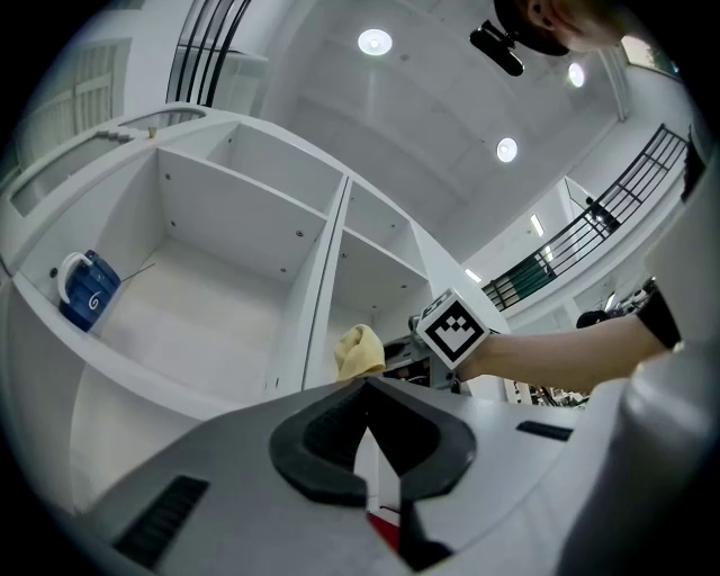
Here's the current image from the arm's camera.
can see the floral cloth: false
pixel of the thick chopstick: not in this picture
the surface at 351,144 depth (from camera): 2683 millimeters
